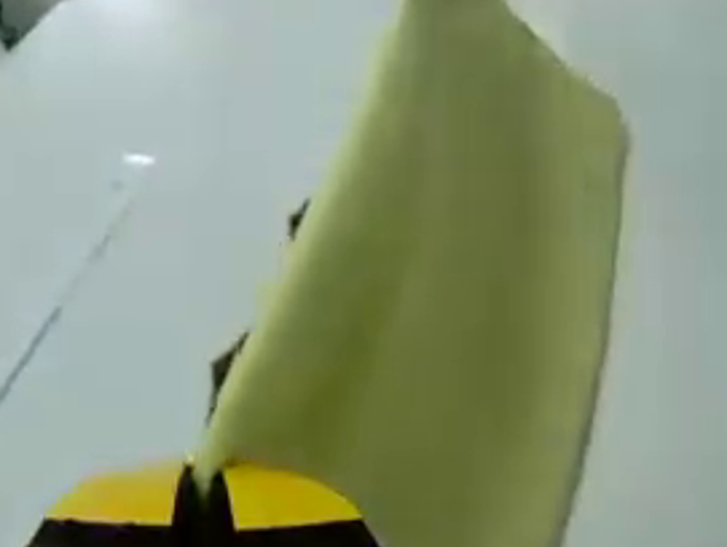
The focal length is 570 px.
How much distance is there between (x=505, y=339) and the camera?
242mm

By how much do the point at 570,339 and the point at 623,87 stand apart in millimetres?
233

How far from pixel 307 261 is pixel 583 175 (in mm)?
226

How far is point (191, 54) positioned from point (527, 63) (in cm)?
44.9

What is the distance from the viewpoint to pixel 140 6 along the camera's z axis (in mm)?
773

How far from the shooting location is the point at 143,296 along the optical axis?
1.302ft

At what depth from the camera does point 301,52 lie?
1.771 ft

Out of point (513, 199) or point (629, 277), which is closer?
point (513, 199)

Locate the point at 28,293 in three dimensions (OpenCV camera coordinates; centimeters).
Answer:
(-28.7, 2.2, 43.4)

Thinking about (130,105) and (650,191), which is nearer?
(650,191)

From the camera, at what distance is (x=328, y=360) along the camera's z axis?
152 mm

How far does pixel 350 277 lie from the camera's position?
161 millimetres

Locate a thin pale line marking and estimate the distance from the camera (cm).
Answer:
(46, 293), 42.7 cm

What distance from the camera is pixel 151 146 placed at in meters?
0.52

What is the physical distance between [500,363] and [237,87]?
41.2 centimetres

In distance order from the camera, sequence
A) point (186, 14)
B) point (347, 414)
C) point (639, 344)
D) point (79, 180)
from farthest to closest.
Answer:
point (186, 14), point (79, 180), point (639, 344), point (347, 414)

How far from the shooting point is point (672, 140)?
0.35m

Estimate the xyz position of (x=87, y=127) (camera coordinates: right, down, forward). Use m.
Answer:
(-0.309, -0.167, 0.578)
